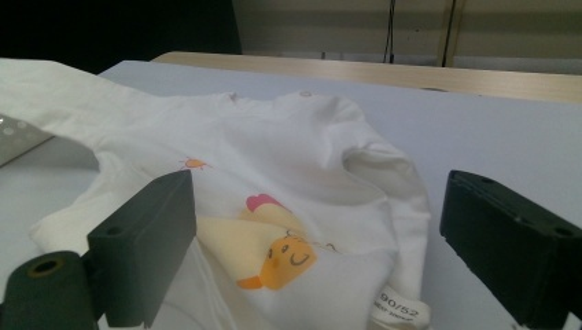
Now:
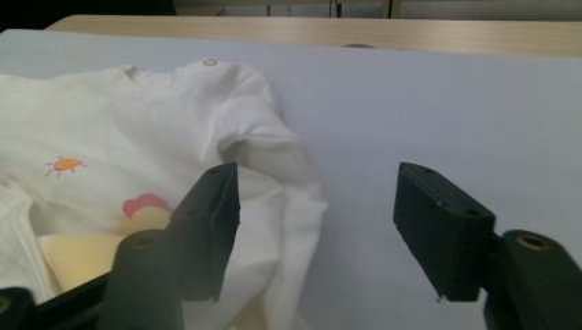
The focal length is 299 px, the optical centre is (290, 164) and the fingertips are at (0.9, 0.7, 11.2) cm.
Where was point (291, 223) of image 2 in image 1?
[398, 227]
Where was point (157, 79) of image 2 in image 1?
[257, 104]
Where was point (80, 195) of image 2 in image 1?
[207, 189]
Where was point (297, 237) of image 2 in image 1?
[407, 237]
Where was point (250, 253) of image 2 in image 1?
[371, 246]
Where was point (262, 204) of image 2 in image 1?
[374, 208]
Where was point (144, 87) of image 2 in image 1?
[248, 110]
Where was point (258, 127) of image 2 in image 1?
[373, 144]
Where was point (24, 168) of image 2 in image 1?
[159, 163]
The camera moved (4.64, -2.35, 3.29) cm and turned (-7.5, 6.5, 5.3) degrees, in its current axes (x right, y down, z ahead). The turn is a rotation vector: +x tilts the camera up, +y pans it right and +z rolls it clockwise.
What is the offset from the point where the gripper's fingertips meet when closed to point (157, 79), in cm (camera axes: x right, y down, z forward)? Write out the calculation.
Match in image 1: (257, 104)
Lens distortion: small
Corrected for the turn = (257, 104) rotated by (7.5, -6.5, -5.3) degrees = (213, 65)
Disparity in x = 213 − 157 = 56 px
Pixels from centre = 213 − 290 = -77 px
Depth = (focal length × move right − pixels from centre × move ahead) ÷ disparity = (299 × 4.64 − (-77) × 3.29) ÷ 56 = (1387.36 − (-253.33)) ÷ 56 = 1640.69 ÷ 56 = 29.3 cm
Right of the camera = (x − centre x) × depth ÷ focal length = (157 − 290) × 29.3 ÷ 299 = -13.0 cm
Down from the camera = (y − centre y) × depth ÷ focal length = (79 − 164) × 29.3 ÷ 299 = -8.3 cm
Offset = (right, down, depth) − fingertips = (-13.0, -8.3, 29.3) − (0.9, 0.7, 11.2) = (-13.9, -9.0, 18.1) cm
Is that point where the fingertips would close? no
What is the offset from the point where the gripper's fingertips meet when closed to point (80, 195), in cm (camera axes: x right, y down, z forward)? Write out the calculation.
Match in image 1: (207, 189)
Lens distortion: small
Corrected for the turn = (207, 189) rotated by (7.5, -6.5, -5.3) degrees = (171, 159)
Disparity in x = 171 − 80 = 91 px
Pixels from centre = 171 − 290 = -119 px
Depth = (focal length × move right − pixels from centre × move ahead) ÷ disparity = (299 × 4.64 − (-119) × 3.29) ÷ 91 = (1387.36 − (-391.51)) ÷ 91 = 1778.87 ÷ 91 = 19.5 cm
Right of the camera = (x − centre x) × depth ÷ focal length = (80 − 290) × 19.5 ÷ 299 = -13.7 cm
Down from the camera = (y − centre y) × depth ÷ focal length = (195 − 164) × 19.5 ÷ 299 = 2.0 cm
Offset = (right, down, depth) − fingertips = (-13.7, 2.0, 19.5) − (0.9, 0.7, 11.2) = (-14.6, 1.3, 8.3) cm
Is that point where the fingertips would close? no
